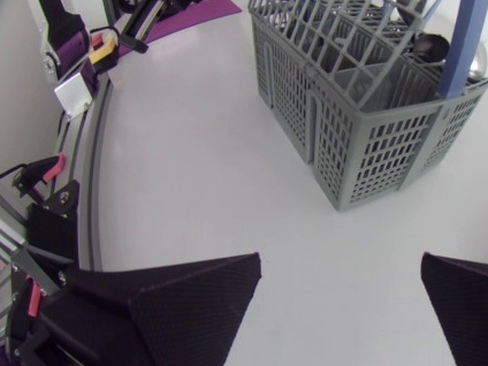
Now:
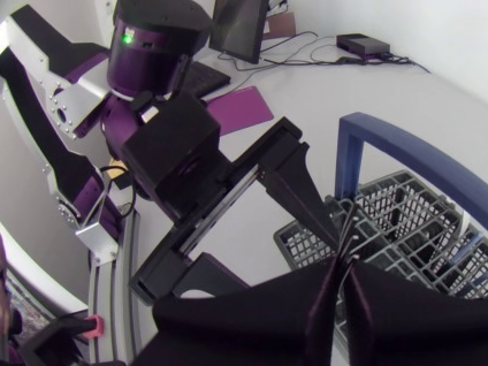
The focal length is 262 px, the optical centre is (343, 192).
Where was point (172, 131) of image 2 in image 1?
out of view
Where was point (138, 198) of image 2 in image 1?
[112, 77]
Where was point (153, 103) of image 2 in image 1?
out of view
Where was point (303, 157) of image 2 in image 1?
out of view
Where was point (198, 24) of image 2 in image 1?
out of view
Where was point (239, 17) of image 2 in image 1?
out of view
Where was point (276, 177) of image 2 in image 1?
out of view
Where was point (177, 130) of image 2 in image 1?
out of view
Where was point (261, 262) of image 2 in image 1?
[225, 89]
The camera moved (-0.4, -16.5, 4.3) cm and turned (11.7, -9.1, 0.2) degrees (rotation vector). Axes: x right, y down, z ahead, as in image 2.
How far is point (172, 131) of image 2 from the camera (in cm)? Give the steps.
Same point in image 1: out of view, so can't triangulate
Depth by eye: about 9.2 cm
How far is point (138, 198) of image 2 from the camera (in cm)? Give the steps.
Same point in image 1: (112, 77)
Lens distortion: too large to triangulate
Depth by eye: about 40.4 cm
